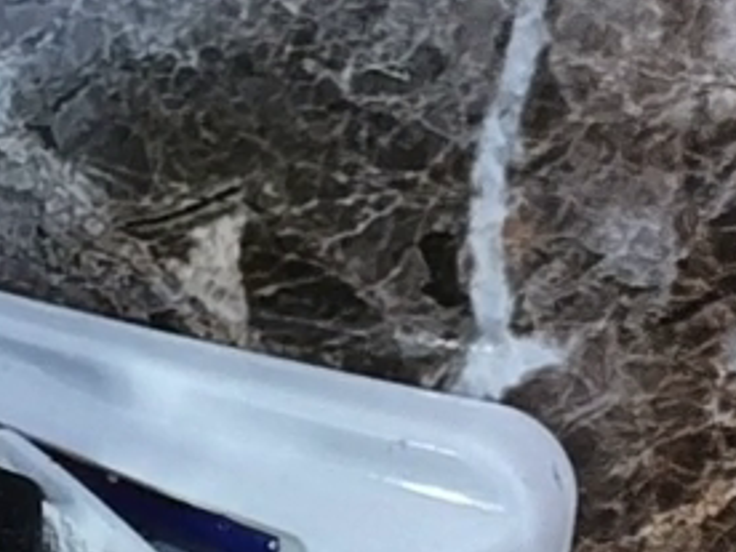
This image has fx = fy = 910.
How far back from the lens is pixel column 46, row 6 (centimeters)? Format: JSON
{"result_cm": 12.7}
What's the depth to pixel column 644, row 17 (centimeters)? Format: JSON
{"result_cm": 8.6}
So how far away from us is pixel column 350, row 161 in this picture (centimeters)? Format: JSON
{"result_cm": 10.6}
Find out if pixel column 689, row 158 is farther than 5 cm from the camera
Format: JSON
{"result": true}
